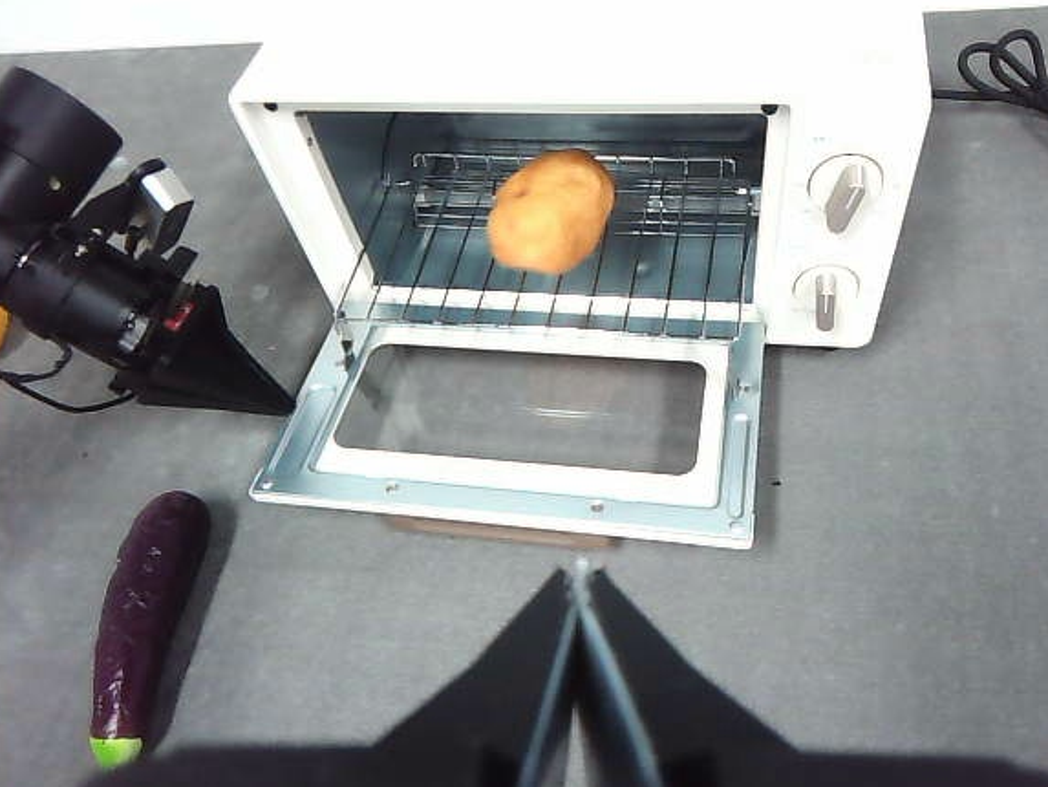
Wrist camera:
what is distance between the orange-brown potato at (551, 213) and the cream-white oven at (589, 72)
About 8.3 centimeters

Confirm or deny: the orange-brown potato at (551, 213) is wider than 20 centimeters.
No

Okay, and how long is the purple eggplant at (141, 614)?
About 15.3 centimeters

